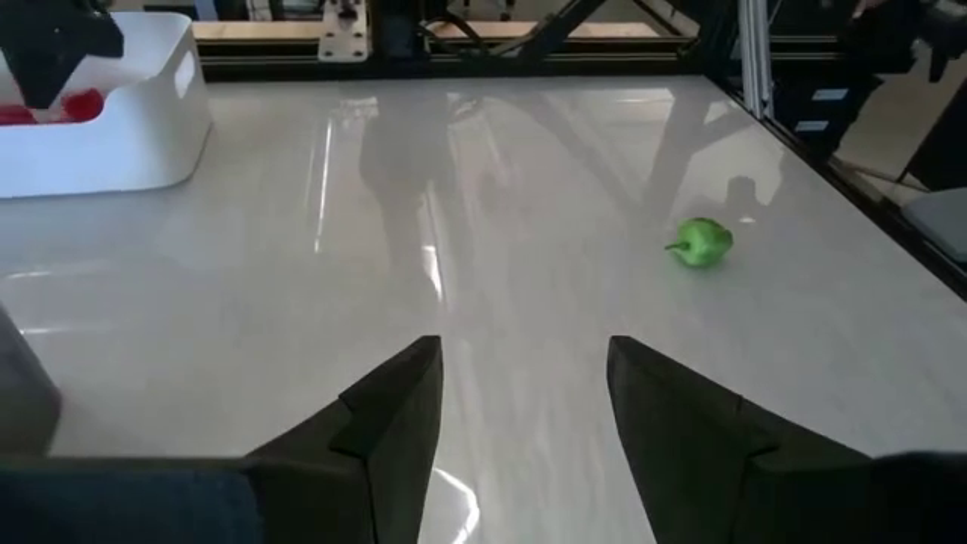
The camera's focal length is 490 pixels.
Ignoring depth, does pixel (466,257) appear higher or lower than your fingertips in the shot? higher
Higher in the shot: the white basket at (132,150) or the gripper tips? the white basket at (132,150)
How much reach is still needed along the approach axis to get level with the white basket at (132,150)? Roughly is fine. 0.24 m
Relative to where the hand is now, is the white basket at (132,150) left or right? left
